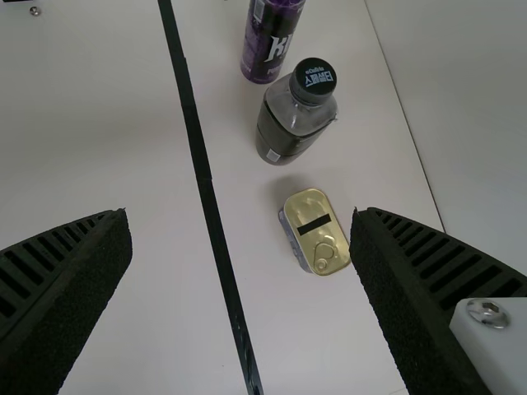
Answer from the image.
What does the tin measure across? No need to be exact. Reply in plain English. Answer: Around 6 cm across.
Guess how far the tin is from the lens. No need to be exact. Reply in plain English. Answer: 38 cm.
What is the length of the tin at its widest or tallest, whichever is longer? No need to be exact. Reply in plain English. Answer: It's 10 cm long.
